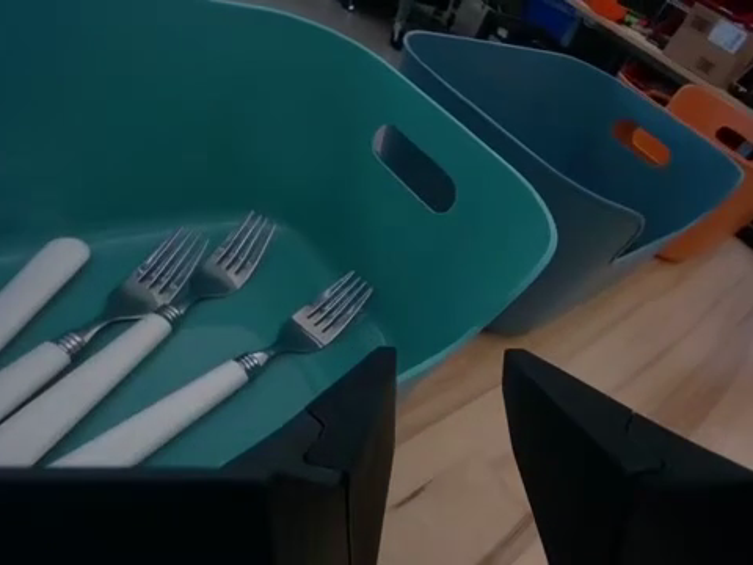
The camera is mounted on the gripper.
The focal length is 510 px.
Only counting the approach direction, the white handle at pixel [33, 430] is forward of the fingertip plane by 5 centimeters.
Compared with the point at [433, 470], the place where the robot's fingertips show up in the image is higher.
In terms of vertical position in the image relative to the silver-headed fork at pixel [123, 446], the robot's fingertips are further up.
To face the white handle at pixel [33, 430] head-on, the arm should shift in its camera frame down.
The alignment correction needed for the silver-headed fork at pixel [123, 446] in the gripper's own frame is 12 centimeters left and 6 centimeters down.
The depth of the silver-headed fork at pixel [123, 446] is 18 centimeters.
